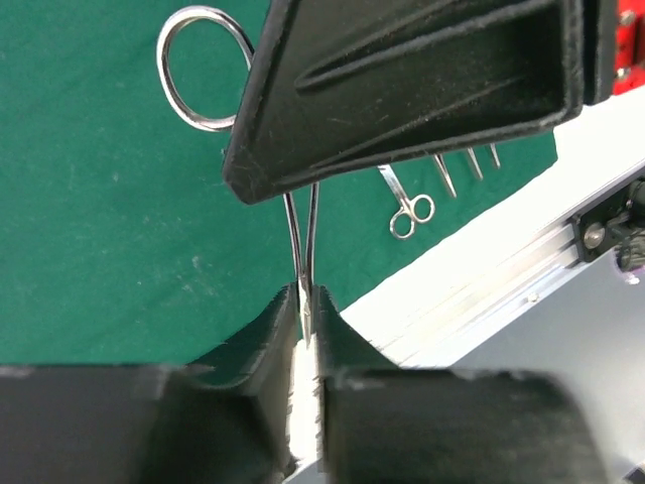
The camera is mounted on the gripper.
fingertips to the cloth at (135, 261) along approach axis: 10.2 centimeters.
the cloth L-R distance from jaws: Left 14.1 centimeters.
TCP advance needed to reach the scissors at (408, 206): 18.9 centimeters.
the scissors at (408, 206) lateral displacement from the fingertips: Right 8.6 centimeters.
